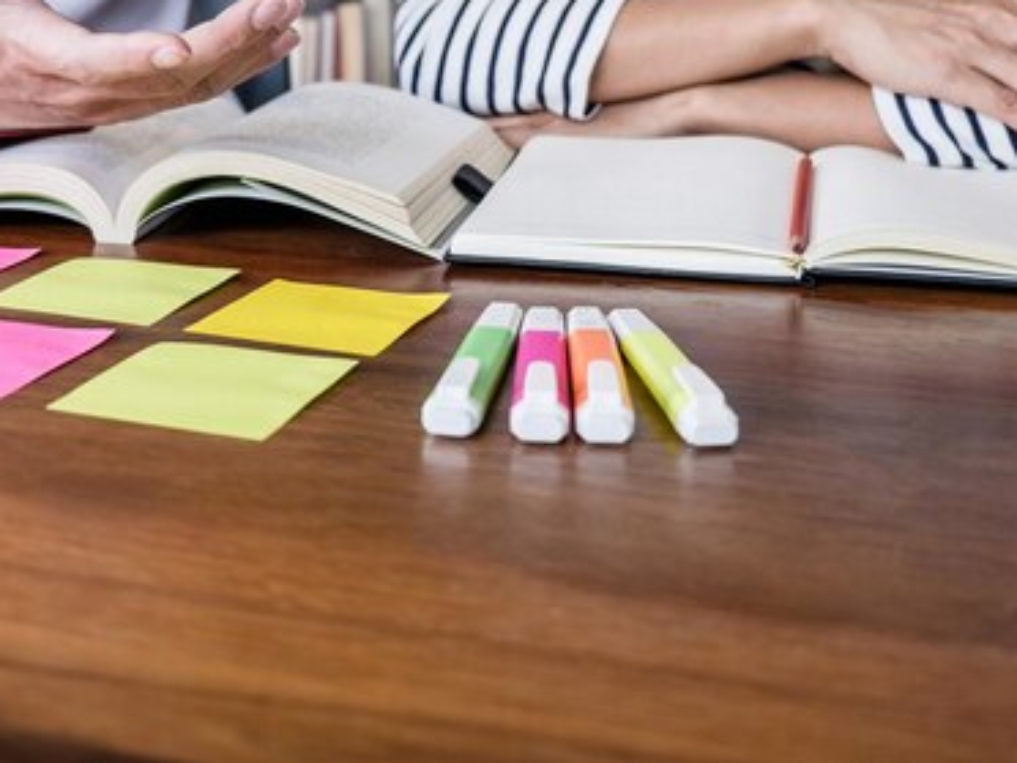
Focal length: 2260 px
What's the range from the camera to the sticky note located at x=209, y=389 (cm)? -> roughly 67.5 centimetres
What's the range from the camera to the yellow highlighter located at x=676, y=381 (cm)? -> roughly 65.3 centimetres
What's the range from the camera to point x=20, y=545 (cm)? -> roughly 57.8 centimetres
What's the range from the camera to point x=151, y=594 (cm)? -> roughly 55.6 centimetres
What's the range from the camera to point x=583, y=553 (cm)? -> roughly 57.5 centimetres
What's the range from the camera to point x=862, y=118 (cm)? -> roughly 97.4 centimetres
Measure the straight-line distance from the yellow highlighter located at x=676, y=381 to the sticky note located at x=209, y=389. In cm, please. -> roughly 13.9 centimetres
